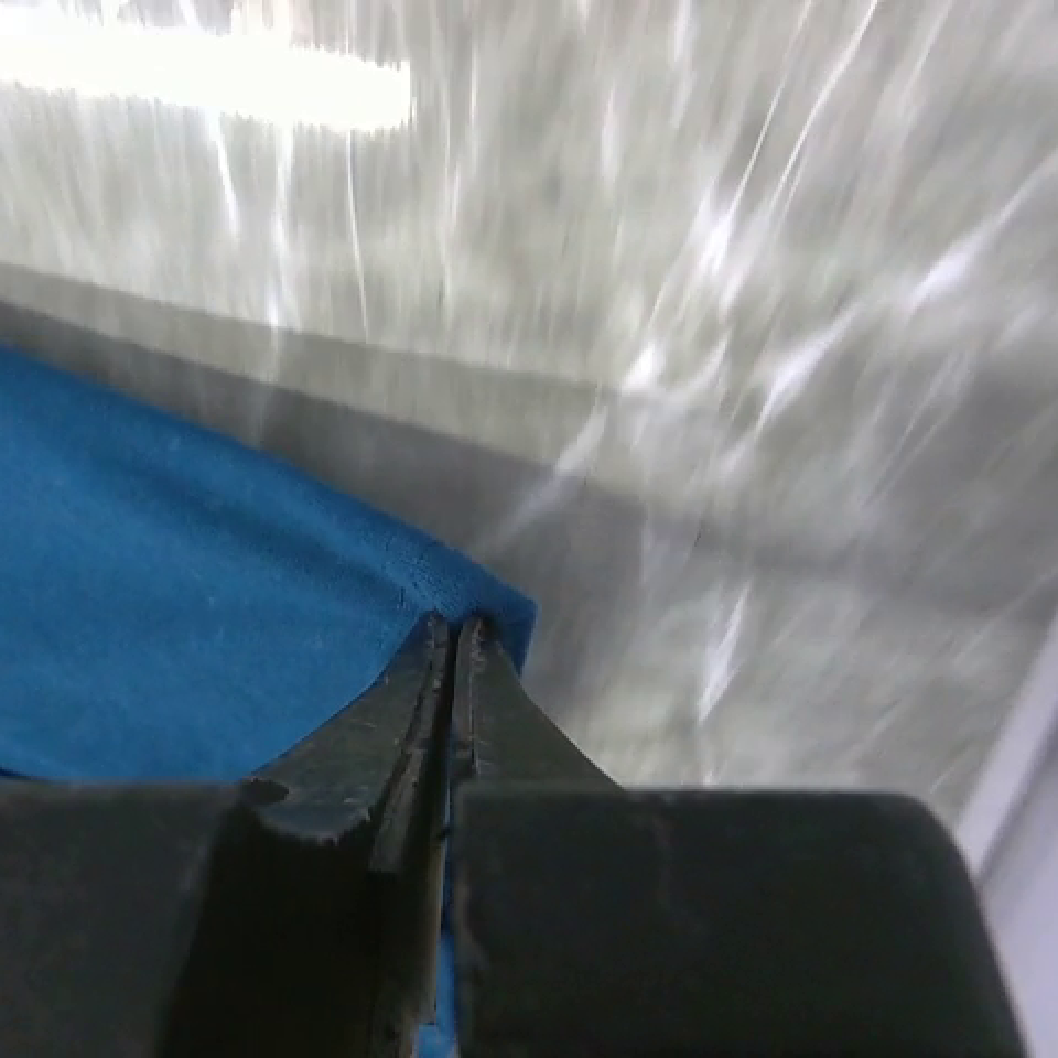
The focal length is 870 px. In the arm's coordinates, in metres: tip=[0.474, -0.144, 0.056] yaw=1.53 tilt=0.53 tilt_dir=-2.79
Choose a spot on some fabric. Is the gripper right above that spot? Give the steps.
Fabric: pixel (34, 574)
Going straight down, the gripper lands at: (487, 577)
Error right in the image ≈ -0.113 m
Error up in the image ≈ -0.015 m
Image right, in the arm's axes = (cos(yaw), sin(yaw)) = (cos(1.53), sin(1.53)) = (0.041, 0.999)
Image up, in the arm's axes = (-sin(yaw), cos(yaw)) = (-0.999, 0.041)
Move = error right × image right + error up × image up = -0.113 × (0.041, 0.999) + (-0.015) × (-0.999, 0.041) = (0.010, -0.114) m
New position = tip + move = (0.474, -0.144) + (0.010, -0.114) = (0.484, -0.258) m
Length of the move = √(0.010² + (-0.114)²) = 0.114 m
Lined up (within 0.02 m)? 0.114 ≥ 0.02, so no
